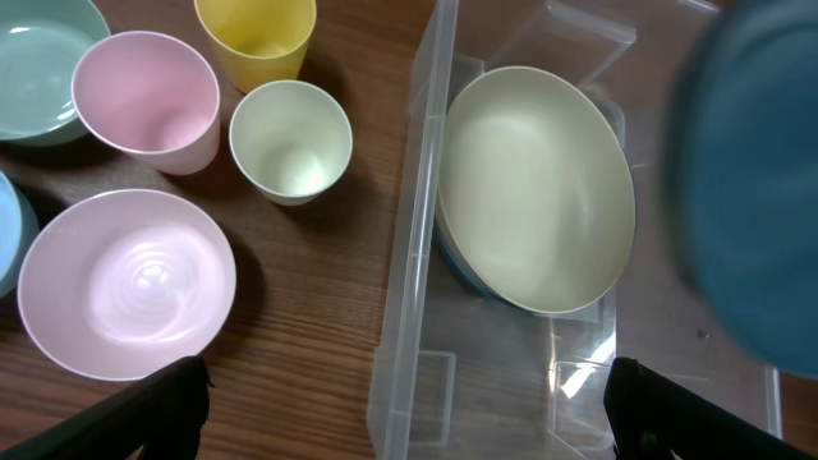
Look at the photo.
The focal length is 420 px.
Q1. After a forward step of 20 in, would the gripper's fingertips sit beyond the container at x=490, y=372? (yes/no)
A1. yes

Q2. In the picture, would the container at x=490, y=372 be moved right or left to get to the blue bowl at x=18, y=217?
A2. left

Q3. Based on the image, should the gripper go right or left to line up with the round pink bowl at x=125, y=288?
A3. left

